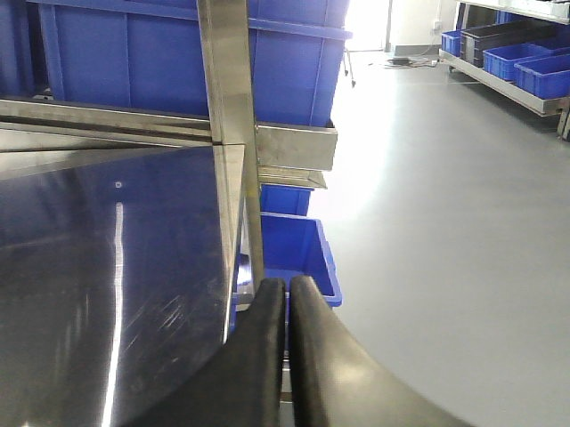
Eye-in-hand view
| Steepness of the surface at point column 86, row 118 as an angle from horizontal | 89° |
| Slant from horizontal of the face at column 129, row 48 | 85° |
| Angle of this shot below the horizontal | 29° |
